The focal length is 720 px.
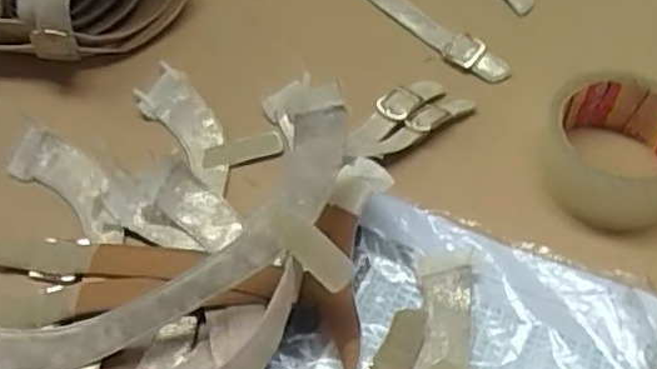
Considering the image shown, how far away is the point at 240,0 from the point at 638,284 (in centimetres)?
35.1

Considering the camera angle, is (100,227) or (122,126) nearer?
(100,227)

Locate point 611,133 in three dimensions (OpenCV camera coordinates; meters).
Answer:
(0.192, -0.034, 0.463)

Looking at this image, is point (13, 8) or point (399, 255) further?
point (13, 8)

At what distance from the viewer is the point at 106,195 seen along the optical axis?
448mm

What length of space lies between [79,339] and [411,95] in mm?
240

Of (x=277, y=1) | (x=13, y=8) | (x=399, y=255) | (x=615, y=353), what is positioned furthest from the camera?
(x=277, y=1)

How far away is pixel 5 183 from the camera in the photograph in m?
0.463

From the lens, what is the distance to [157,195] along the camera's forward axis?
1.403 feet

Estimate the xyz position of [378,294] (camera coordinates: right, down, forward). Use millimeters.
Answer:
(29, 61, 407)

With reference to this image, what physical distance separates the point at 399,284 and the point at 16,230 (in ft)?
0.722

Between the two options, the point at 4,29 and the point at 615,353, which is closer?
the point at 615,353

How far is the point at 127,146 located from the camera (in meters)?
0.474

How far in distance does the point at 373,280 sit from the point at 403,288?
0.017m

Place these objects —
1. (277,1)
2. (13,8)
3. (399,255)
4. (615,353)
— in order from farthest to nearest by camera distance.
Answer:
(277,1) → (13,8) → (399,255) → (615,353)

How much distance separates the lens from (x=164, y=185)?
0.431 meters

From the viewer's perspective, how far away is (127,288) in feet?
1.340

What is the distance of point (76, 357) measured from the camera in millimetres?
386

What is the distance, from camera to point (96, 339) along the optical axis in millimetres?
387

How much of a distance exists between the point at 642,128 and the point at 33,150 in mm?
381

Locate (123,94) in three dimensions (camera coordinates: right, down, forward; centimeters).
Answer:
(-13.3, -6.1, 50.2)

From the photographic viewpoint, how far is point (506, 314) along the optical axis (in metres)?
0.394

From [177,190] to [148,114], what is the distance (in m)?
0.078
